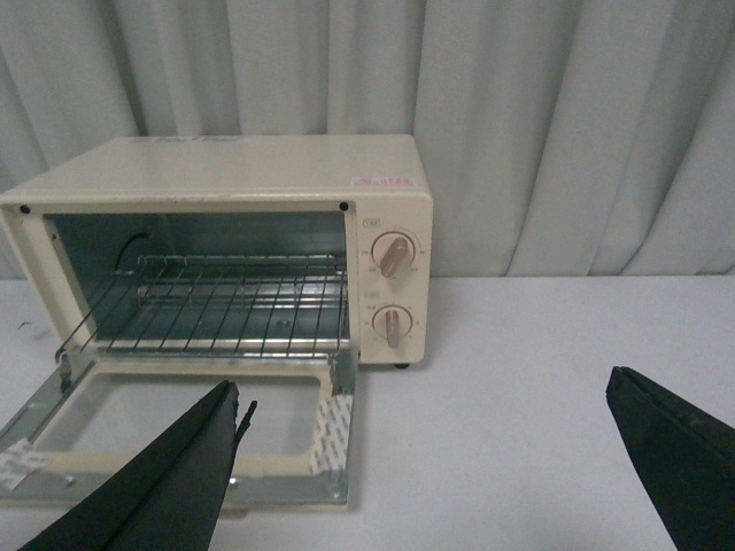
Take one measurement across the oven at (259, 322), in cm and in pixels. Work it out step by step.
True span ≈ 33.2 cm
Opposite edges: (52, 322), (425, 322)
Span in the image = 425 - 52 = 373 px
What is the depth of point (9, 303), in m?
0.57
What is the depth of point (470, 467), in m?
0.37
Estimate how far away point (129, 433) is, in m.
0.39
